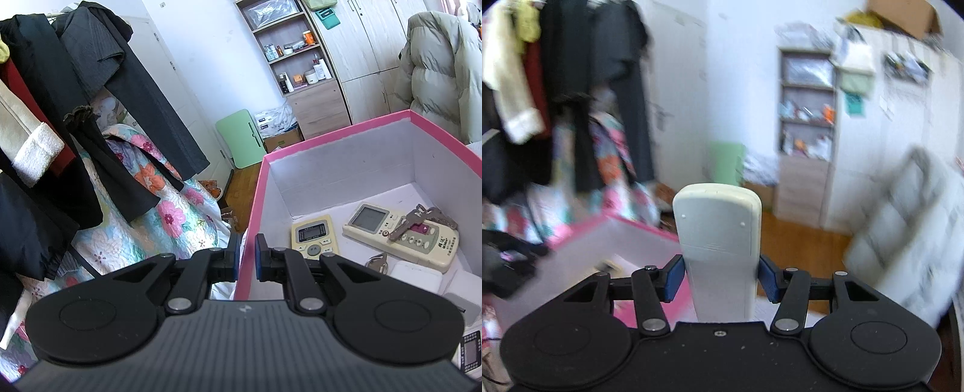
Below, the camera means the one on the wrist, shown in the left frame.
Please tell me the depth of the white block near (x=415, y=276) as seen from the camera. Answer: About 5.3in from the camera.
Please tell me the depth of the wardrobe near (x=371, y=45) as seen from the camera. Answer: About 50.9in from the camera.
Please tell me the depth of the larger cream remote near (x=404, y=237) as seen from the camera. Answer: About 7.2in from the camera.
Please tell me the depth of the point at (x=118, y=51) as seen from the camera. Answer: About 24.8in from the camera.
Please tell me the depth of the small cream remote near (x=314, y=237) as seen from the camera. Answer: About 9.8in from the camera.
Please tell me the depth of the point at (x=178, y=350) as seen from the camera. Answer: About 1.6in from the camera.
